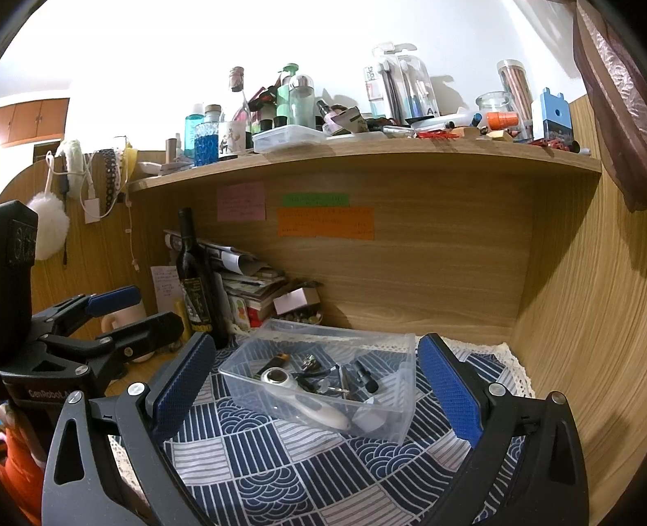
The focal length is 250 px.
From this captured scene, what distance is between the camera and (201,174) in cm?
31.5

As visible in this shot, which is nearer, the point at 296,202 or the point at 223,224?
the point at 296,202

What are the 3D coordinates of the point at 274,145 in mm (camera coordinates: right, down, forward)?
(-52, -127, 250)

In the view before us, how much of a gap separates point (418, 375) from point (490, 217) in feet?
1.004

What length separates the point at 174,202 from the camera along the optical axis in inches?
21.10

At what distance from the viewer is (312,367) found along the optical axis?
397mm

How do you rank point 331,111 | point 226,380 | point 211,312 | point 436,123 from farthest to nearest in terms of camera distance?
1. point 211,312
2. point 331,111
3. point 226,380
4. point 436,123

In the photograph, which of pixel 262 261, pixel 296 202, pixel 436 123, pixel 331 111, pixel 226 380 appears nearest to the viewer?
pixel 436 123

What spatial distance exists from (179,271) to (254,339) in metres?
0.198

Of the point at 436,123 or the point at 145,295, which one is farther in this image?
the point at 145,295

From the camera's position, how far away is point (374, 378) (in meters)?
0.380

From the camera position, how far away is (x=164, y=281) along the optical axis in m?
0.492

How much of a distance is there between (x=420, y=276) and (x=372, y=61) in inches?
16.32

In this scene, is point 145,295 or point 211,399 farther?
point 145,295

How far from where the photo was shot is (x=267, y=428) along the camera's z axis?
0.933ft

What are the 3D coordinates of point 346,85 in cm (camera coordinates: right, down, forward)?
(4.9, -35.2, 41.1)

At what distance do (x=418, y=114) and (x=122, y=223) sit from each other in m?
0.608

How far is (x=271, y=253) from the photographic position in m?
0.570

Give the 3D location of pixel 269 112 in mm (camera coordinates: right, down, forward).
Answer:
(-97, -279, 403)

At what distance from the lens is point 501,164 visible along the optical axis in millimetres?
240

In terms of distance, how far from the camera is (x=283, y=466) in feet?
0.747

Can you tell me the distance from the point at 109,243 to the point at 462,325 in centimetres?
74.8

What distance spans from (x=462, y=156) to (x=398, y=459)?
0.352 meters
